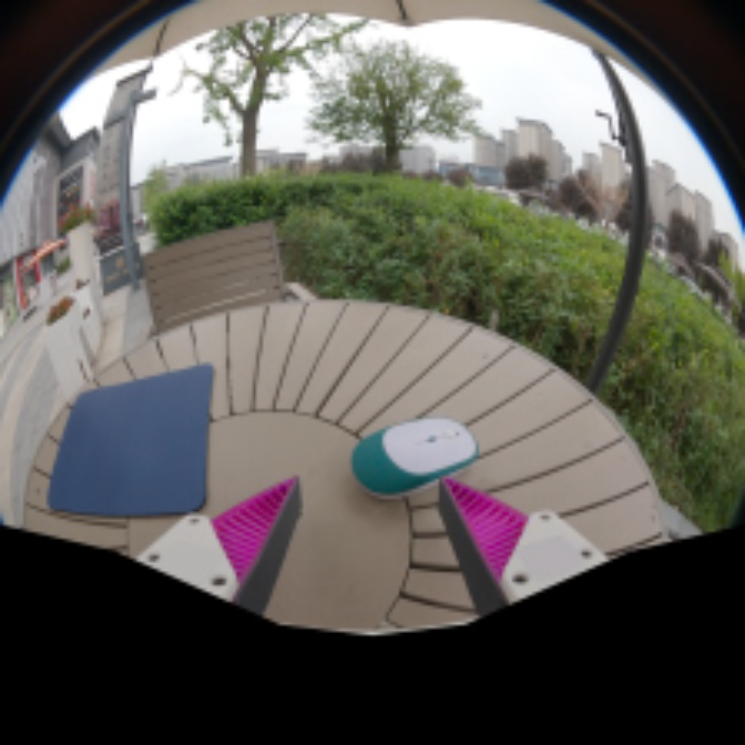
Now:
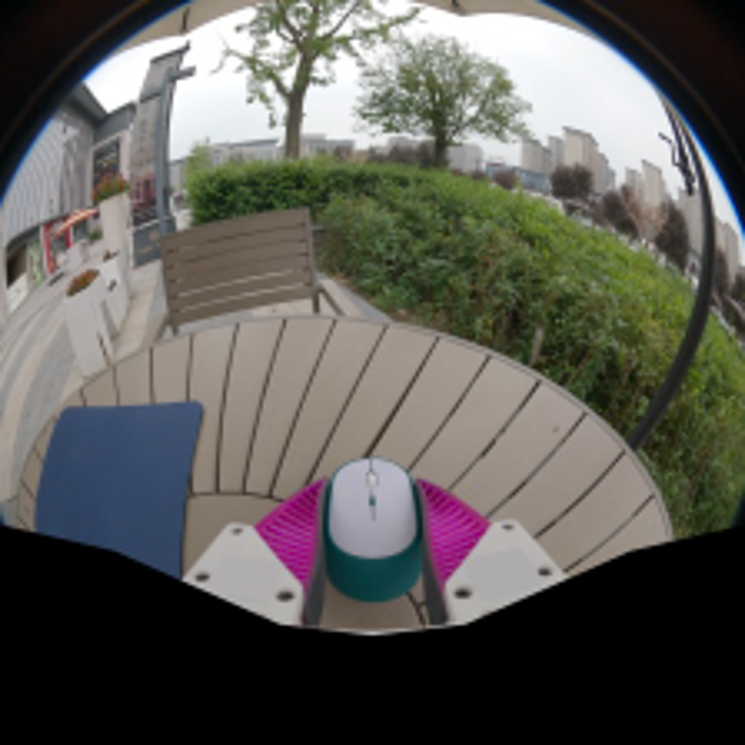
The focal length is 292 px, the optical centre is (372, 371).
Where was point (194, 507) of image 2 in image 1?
[215, 428]
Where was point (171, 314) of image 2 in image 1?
[157, 324]
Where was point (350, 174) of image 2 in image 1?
[306, 186]
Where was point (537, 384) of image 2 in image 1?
[470, 330]
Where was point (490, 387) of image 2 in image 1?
[431, 333]
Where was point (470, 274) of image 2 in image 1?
[424, 269]
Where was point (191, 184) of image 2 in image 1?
[154, 208]
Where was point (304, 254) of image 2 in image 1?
[272, 263]
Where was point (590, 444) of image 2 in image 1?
[519, 364]
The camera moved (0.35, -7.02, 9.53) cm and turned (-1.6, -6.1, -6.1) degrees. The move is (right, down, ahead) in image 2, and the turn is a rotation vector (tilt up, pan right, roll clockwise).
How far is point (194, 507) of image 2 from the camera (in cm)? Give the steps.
Match in image 1: (215, 428)
Lens distortion: too large to triangulate
Depth ≈ 17.2 cm
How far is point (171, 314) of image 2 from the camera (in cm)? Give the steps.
Match in image 1: (157, 324)
Lens distortion: too large to triangulate
Depth ≈ 69.3 cm
